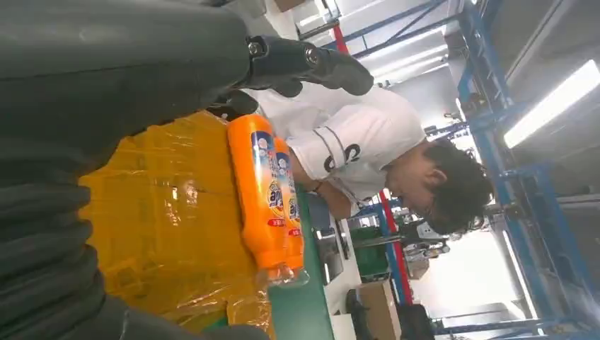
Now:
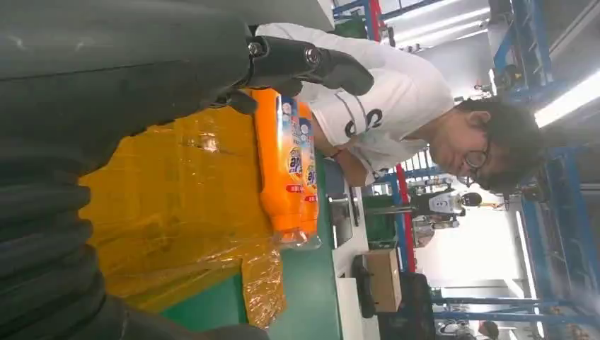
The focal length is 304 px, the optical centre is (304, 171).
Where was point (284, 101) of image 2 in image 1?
[260, 136]
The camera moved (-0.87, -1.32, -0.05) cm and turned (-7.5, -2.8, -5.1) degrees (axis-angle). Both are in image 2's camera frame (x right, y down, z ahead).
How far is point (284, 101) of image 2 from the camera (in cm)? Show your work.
Same point in image 1: (260, 136)
Lens distortion: small
Without the rotation = (260, 136) rotated by (7.5, 2.8, 5.1) degrees = (279, 92)
Shift in y = 92 - 101 = -9 px, too small to triangulate
Depth by eye ~ 52.2 cm
